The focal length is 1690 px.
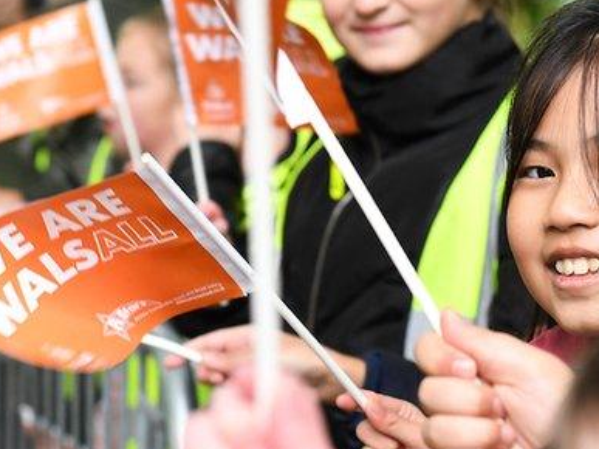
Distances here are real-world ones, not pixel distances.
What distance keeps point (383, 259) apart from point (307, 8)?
5.66ft

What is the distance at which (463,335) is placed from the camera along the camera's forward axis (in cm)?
186

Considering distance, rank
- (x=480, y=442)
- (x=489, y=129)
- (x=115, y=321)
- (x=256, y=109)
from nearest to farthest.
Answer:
1. (x=256, y=109)
2. (x=480, y=442)
3. (x=115, y=321)
4. (x=489, y=129)

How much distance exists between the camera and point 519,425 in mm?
1883

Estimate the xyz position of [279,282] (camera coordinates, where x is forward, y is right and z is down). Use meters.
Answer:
(3.45, -0.04, 0.12)

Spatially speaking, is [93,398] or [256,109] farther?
[93,398]

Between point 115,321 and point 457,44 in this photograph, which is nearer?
point 115,321

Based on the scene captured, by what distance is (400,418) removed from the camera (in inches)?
88.9

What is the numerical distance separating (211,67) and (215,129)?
0.42 metres

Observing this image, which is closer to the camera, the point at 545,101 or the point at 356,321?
the point at 545,101

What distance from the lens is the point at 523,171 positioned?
2.41 m

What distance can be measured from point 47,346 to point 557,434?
0.84 m

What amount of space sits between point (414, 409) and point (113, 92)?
1446mm

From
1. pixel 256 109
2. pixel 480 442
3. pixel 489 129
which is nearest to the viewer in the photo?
pixel 256 109

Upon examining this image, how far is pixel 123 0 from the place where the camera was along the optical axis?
223 inches

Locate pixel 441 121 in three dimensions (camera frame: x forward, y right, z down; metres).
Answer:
(3.33, 0.28, -0.20)

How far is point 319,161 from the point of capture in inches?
138

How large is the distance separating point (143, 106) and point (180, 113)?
0.15 m

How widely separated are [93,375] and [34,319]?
1571mm

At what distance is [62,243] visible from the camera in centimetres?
217

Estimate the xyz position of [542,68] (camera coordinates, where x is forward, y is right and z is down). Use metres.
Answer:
(2.43, 0.35, -0.22)

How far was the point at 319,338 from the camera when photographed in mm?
3265

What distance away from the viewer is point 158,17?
4.83 meters
